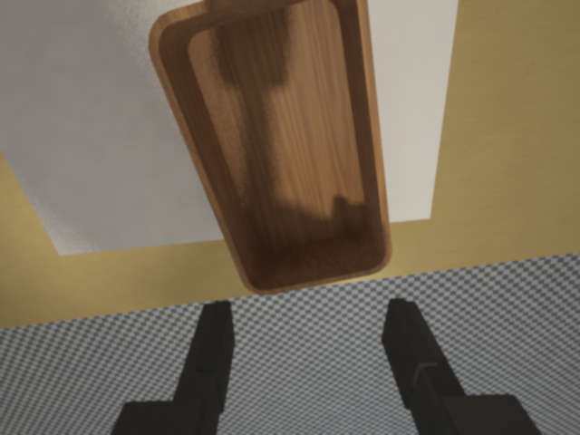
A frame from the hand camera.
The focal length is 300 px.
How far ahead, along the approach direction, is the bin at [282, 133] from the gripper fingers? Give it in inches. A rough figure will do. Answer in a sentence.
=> Ignoring sideways offset, the bin at [282, 133] is ahead of the fingertips along the gripper's axis by 6 in.
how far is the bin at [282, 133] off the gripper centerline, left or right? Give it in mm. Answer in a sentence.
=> Lining my fingers up with the bin at [282, 133] takes a sideways move of 11 mm left.
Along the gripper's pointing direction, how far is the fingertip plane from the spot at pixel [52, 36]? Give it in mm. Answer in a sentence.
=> For the fingertips to be even with the spot at pixel [52, 36], the arm must advance 161 mm.
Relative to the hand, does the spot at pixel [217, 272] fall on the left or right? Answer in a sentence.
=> With the gripper as reference, the spot at pixel [217, 272] sits to the left.
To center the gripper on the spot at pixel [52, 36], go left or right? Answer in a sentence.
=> To bring the tool in line with the spot at pixel [52, 36], nudge it left.
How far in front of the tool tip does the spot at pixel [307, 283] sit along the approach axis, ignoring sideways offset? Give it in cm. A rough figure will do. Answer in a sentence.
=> Projected onto the approach axis, the distance from the fingertips to the spot at pixel [307, 283] comes to 10 cm.
